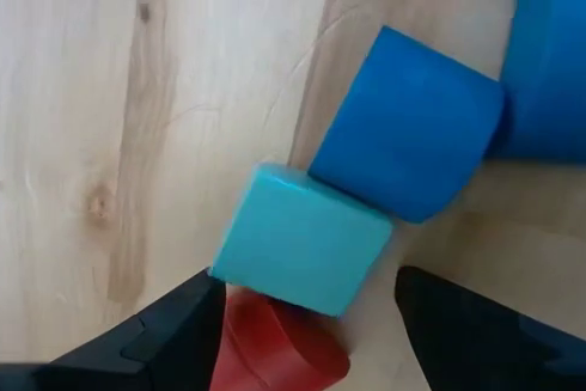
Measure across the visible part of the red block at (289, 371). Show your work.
Physical span: about 2.9 cm
Opposite edges: (219, 348), (331, 386)
Span in pixels = sqrt((331 - 219)^2 + (386 - 348)^2) = 118 px
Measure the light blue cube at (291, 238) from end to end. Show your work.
Physical span: about 3.2 cm
Opposite edges: (235, 213), (367, 273)
Span in pixels = sqrt((367 - 235)^2 + (273 - 213)^2) = 145 px
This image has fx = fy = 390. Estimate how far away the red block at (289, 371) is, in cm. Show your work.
Distance = focal length * physical span / span in pixels = 390 * 2.9 / 118 = 9.6 cm
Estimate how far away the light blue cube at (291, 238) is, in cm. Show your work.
Distance = focal length * physical span / span in pixels = 390 * 3.2 / 145 = 8.6 cm
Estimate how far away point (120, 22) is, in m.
0.097
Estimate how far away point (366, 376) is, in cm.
11.3
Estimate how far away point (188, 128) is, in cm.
10.1
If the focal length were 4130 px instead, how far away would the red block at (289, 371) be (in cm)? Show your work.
Distance = focal length * physical span / span in pixels = 4130 * 2.9 / 118 = 101.5 cm
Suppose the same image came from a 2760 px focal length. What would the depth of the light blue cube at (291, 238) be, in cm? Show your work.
Distance = focal length * physical span / span in pixels = 2760 * 3.2 / 145 = 60.9 cm
